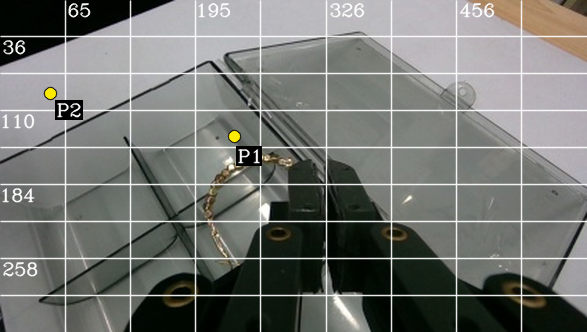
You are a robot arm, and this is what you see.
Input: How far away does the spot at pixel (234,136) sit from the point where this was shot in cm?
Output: 19.0
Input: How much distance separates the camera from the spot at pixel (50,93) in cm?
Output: 21.9
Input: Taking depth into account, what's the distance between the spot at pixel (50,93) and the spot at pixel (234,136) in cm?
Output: 14.8
